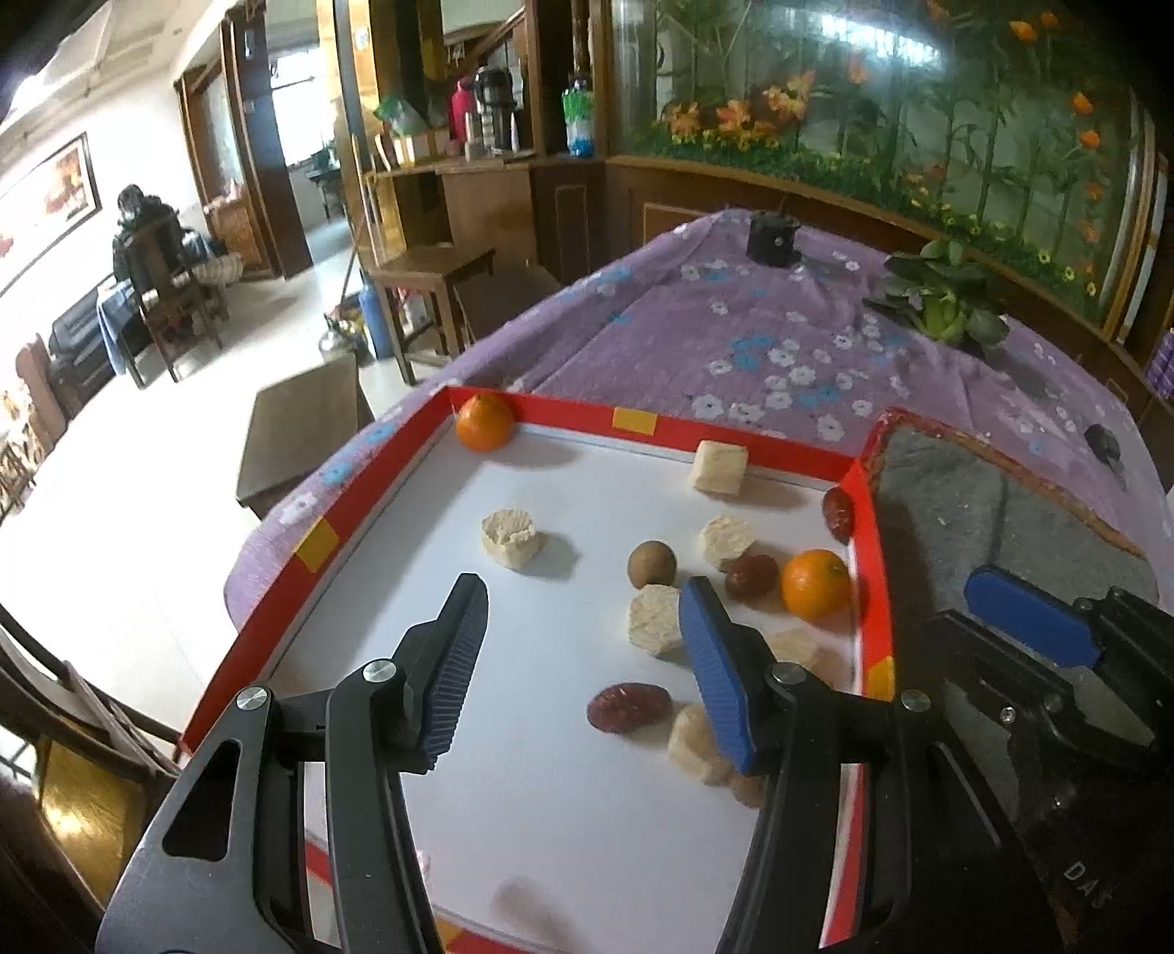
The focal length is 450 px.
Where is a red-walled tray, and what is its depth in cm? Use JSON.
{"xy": [734, 434], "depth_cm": 23.8}
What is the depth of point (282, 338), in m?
2.020
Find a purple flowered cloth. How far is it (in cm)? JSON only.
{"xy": [734, 344], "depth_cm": 35.4}
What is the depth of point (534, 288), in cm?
118.1
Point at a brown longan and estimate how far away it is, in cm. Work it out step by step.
Position in the image: (650, 563)
Edge pixels: (627, 565), (676, 565)
Apparent size = 676 - 627 = 49 px
Physical size ~ 2.1 cm
Distance = focal length * physical size / apparent size = 450 * 2.1 / 49 = 19.3 cm
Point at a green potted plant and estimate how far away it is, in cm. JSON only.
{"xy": [942, 293], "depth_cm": 33.3}
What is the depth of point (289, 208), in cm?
245.4
